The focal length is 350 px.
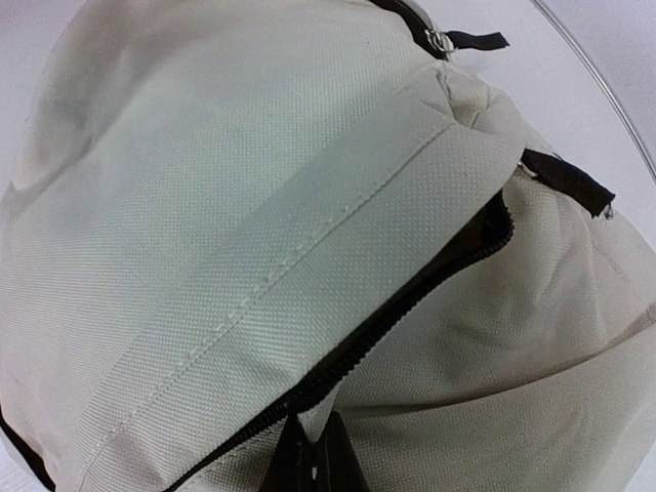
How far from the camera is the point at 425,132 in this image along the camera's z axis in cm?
8.0

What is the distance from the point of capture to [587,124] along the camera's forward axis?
249mm

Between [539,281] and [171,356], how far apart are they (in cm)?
18.1

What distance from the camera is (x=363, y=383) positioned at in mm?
148

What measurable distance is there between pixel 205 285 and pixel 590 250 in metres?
0.236

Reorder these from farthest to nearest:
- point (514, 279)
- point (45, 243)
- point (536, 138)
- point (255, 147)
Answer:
point (536, 138) → point (514, 279) → point (45, 243) → point (255, 147)

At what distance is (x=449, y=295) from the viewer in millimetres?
160

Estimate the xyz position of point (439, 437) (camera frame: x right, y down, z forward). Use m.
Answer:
(0.055, 0.088, 0.141)

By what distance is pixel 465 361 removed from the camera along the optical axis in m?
0.158

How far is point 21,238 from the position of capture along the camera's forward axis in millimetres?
143

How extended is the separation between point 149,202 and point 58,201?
67 millimetres

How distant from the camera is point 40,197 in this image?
144 millimetres

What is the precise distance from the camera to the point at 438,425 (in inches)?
5.70

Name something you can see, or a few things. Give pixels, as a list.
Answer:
- zipper [431,277]

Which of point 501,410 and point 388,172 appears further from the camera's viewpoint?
point 501,410

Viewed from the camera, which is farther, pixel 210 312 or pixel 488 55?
pixel 488 55

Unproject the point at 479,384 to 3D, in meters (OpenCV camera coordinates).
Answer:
(0.080, 0.070, 0.157)

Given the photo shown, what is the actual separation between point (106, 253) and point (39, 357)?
0.075 meters
